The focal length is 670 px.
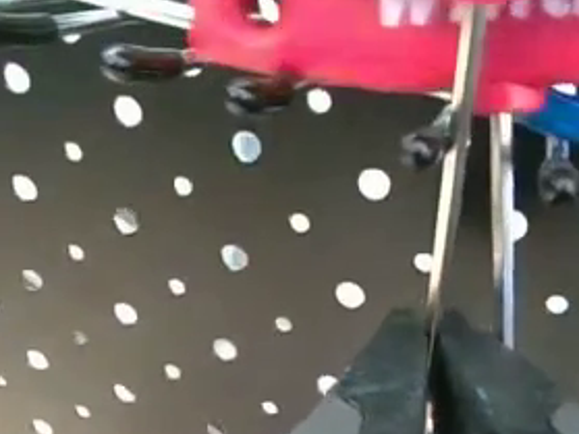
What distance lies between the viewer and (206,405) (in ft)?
0.54

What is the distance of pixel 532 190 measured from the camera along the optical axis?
0.358ft

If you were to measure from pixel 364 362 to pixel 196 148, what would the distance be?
2.55 inches

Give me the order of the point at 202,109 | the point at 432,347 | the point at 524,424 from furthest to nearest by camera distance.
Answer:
1. the point at 202,109
2. the point at 432,347
3. the point at 524,424

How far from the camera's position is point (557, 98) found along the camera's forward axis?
0.293 feet

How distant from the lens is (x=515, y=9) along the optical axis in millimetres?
72

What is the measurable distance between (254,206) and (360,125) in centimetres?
2.9

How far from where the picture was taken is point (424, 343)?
0.09m

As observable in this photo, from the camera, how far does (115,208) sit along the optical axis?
0.481 ft

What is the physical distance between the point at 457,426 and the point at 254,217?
0.07 meters

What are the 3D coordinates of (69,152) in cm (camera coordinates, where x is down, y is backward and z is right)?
(-1.3, -14.5, -4.5)

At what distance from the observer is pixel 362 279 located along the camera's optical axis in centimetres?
13.1

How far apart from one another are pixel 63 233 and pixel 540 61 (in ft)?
0.38

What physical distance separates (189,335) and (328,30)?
0.10 metres

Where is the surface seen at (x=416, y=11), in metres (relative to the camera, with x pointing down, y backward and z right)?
(-0.023, -0.072, 0.014)

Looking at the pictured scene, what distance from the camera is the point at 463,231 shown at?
0.12 meters

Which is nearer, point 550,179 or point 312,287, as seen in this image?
point 550,179

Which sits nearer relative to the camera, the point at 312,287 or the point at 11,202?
the point at 312,287

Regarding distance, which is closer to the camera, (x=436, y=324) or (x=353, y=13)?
(x=353, y=13)

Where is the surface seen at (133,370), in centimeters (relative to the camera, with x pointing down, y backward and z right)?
(3.7, -16.8, -3.7)

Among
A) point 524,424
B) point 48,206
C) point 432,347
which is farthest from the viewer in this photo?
point 48,206

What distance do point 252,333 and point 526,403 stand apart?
0.282 feet

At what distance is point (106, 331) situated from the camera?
6.52 inches
